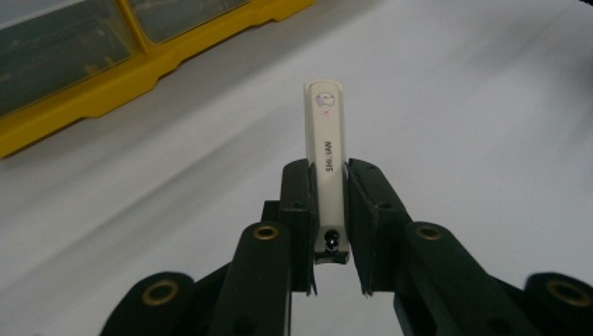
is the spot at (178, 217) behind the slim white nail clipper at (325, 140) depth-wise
yep

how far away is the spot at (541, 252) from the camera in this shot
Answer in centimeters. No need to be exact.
Close to 20 cm.

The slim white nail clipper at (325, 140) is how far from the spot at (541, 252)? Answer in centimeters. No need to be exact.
Around 20 cm, point to point.

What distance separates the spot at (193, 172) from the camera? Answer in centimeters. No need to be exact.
It's about 22 cm away.

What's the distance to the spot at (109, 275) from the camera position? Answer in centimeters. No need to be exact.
Its depth is about 19 cm.

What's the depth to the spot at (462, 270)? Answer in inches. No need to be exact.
Approximately 2 in.

